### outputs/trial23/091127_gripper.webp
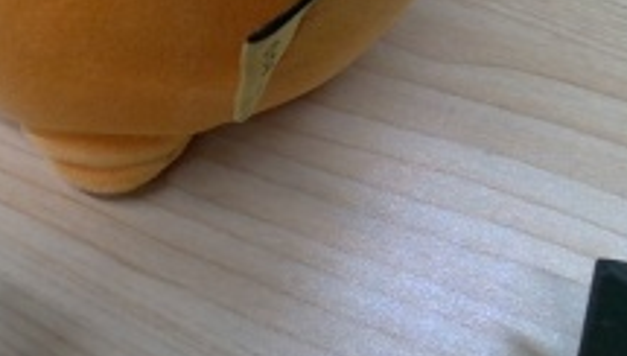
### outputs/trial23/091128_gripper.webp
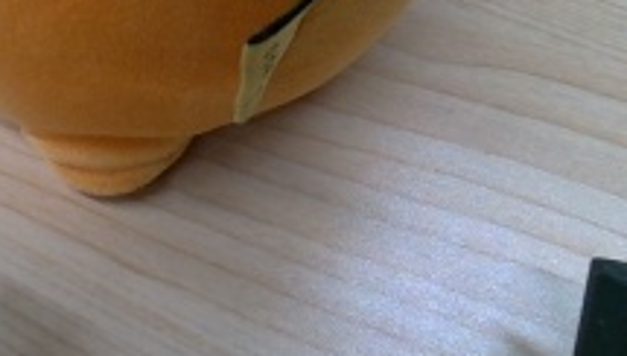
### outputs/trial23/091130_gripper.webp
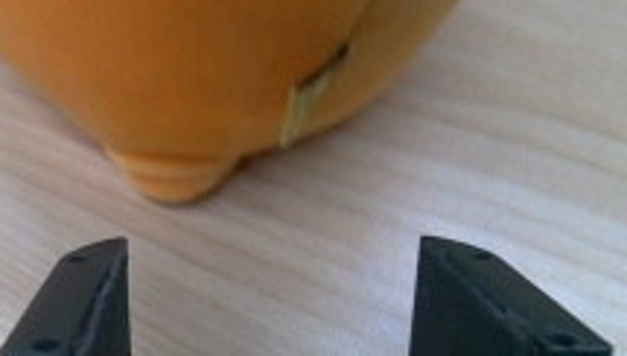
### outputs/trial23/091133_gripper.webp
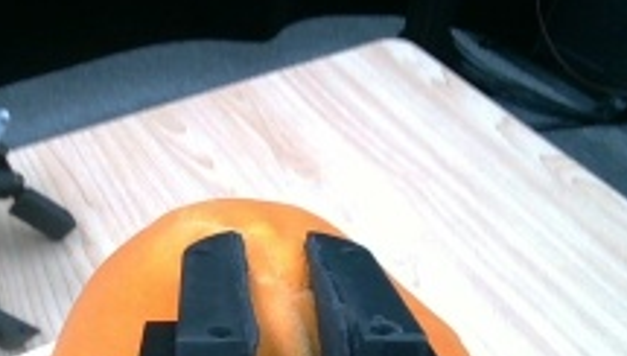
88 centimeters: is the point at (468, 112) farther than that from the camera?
No

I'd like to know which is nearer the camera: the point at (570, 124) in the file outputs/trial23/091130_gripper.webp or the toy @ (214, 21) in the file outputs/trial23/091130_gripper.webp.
The toy @ (214, 21) in the file outputs/trial23/091130_gripper.webp

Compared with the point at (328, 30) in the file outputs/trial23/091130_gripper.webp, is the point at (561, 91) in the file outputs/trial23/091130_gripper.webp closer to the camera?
No

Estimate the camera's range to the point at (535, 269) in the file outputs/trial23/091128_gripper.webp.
11.7 centimeters

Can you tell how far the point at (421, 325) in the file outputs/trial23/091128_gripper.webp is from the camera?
10.9 centimeters

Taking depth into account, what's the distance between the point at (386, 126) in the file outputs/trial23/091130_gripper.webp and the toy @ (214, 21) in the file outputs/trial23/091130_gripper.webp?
7.5 centimeters

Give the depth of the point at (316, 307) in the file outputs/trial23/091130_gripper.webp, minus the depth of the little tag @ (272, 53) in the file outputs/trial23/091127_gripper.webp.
5.3 centimeters

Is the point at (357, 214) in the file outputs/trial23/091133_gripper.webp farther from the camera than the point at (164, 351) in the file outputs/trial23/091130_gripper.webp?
Yes

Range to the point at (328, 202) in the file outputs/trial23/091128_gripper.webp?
11.9 centimeters

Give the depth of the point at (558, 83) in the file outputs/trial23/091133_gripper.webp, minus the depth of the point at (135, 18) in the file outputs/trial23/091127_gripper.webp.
161.8 centimeters

